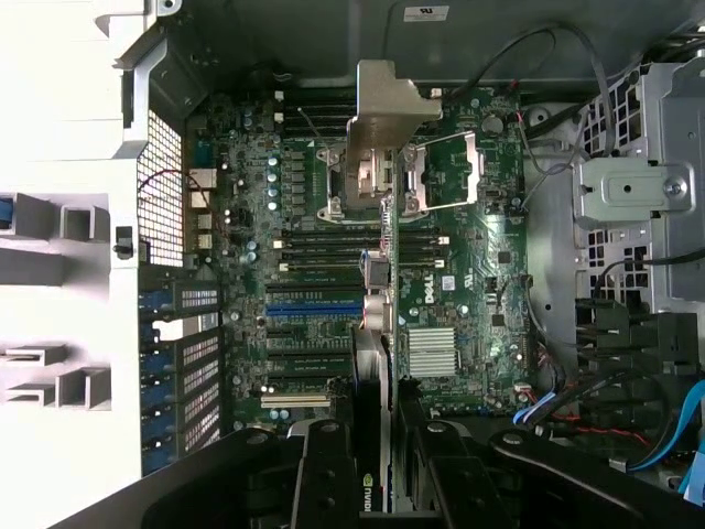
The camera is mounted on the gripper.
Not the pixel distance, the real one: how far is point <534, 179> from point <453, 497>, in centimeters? 39.0 centimeters.
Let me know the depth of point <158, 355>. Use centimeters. 28.6 centimeters.
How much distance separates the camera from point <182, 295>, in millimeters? 310 millimeters.
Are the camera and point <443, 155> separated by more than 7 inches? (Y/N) Y.
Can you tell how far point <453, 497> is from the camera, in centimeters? 7.7 centimeters.
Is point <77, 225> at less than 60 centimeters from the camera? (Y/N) Y.
